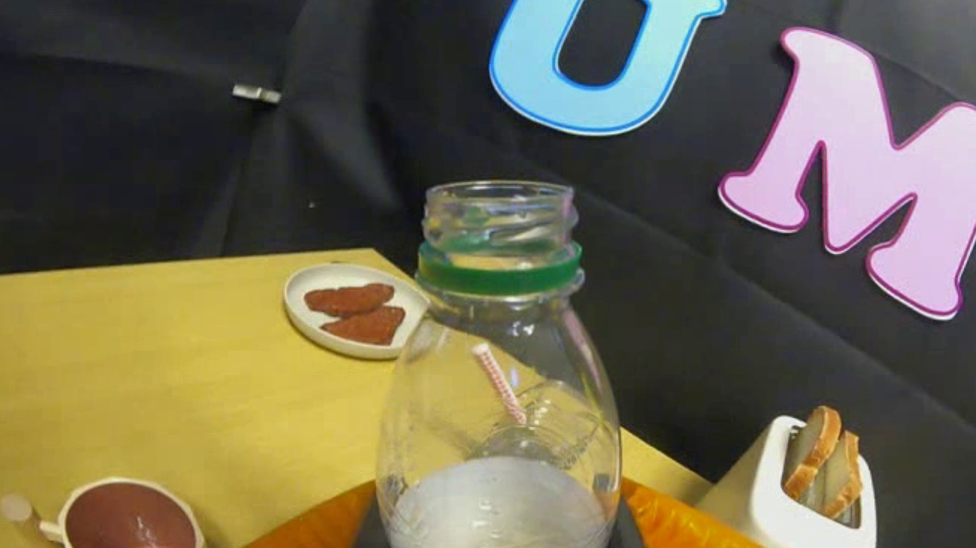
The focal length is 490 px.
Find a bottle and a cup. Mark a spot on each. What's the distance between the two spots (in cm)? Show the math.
Bottle: pixel (500, 448), depth: about 9.3 cm
Cup: pixel (155, 538), depth: about 20.2 cm
Gap in the image plane: about 25.6 cm
Depth gap = 20.2 - 9.3 = 10.9 cm
Total distance = sqrt(gap in the image plane^2 + depth gap^2) = sqrt(25.6^2 + 10.9^2) = 27.8 cm
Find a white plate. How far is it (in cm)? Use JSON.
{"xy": [321, 276], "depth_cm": 67.6}
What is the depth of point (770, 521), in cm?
23.4
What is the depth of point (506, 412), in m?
0.093
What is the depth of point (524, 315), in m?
0.095
